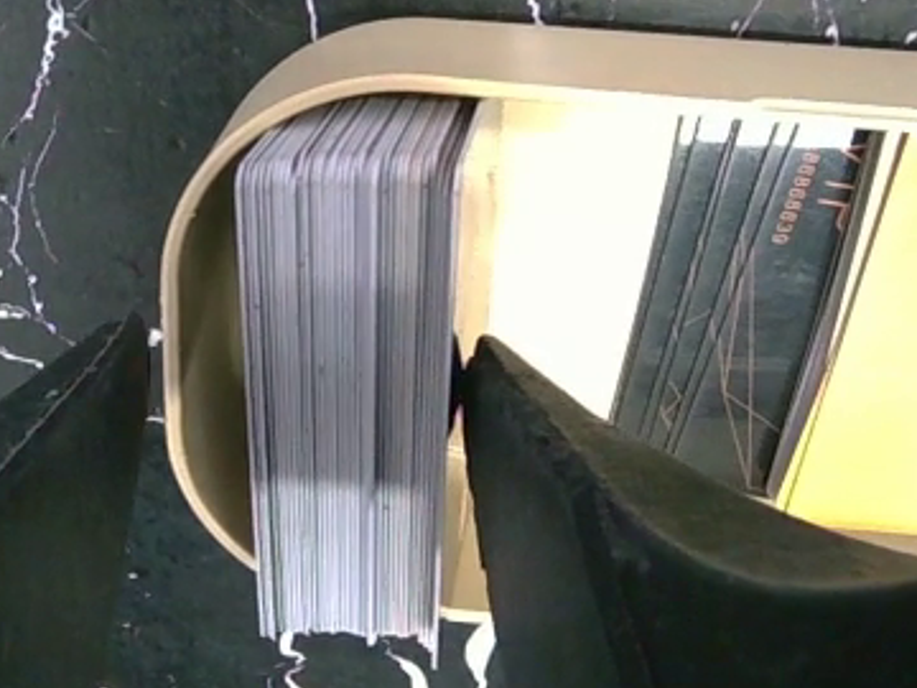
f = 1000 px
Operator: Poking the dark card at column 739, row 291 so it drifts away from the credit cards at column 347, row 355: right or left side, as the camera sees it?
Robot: Left.
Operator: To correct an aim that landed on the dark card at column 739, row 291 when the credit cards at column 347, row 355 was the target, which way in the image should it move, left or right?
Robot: Left.
